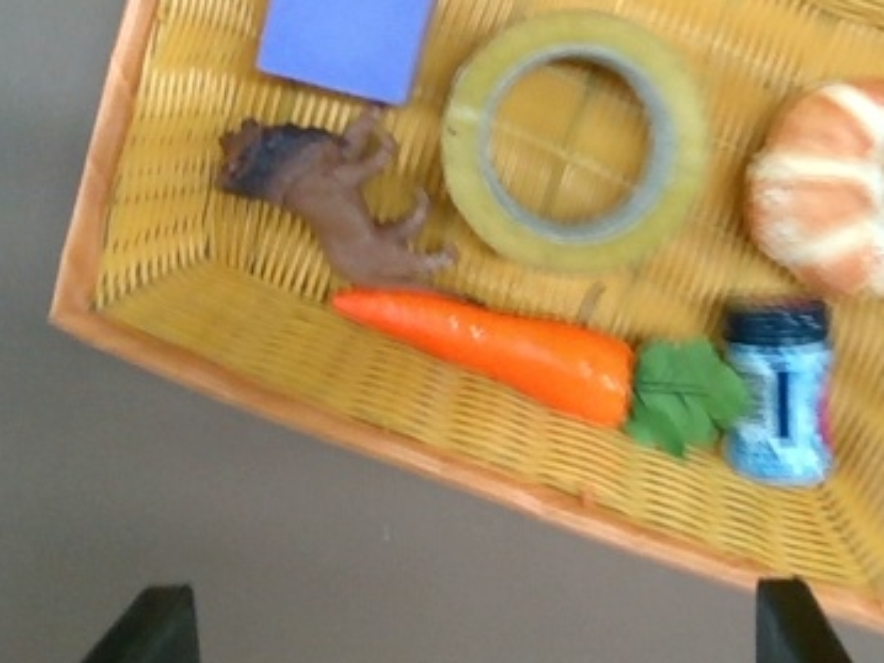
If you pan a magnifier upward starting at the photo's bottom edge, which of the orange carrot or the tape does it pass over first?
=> the orange carrot
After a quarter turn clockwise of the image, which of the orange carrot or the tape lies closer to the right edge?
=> the tape
